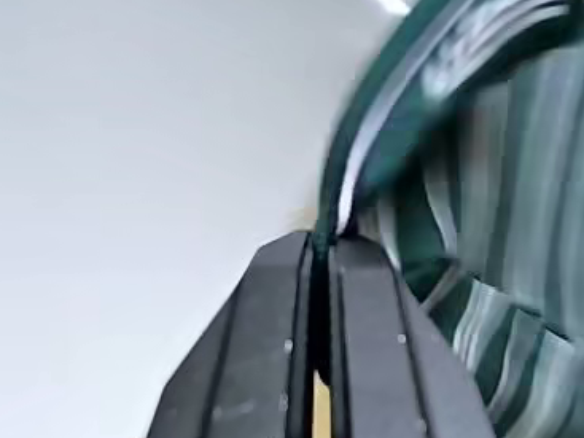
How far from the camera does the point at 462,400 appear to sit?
61 mm

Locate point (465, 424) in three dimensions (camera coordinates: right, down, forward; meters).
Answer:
(0.021, 0.025, 0.059)

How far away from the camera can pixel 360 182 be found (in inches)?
3.58

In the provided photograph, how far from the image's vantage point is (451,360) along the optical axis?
0.212ft

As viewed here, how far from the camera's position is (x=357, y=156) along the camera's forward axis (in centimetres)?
8.9

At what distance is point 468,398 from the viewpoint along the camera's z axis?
0.061 meters

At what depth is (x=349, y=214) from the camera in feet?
0.292

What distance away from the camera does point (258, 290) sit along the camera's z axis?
73mm

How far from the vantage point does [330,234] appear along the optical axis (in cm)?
8.6

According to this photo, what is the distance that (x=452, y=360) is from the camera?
65 mm

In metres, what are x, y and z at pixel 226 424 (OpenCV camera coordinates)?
(-0.008, 0.024, 0.059)
